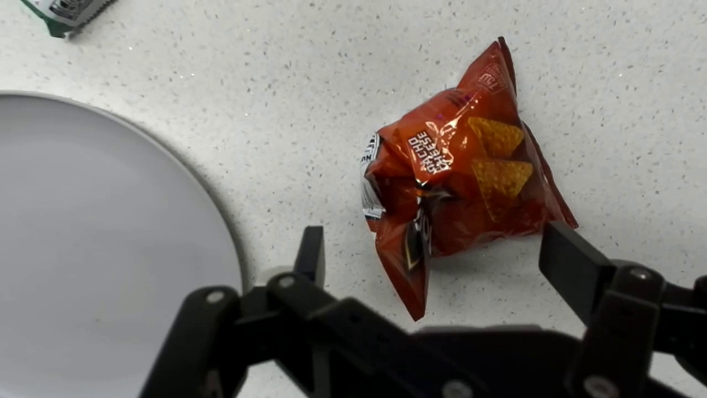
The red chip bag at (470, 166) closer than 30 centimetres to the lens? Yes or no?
yes
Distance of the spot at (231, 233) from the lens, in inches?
11.7 inches
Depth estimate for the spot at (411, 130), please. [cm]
22.9 centimetres
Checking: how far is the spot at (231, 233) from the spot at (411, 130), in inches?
6.1 inches
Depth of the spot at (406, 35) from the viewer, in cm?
25.7 centimetres
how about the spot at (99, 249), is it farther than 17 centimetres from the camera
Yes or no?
yes
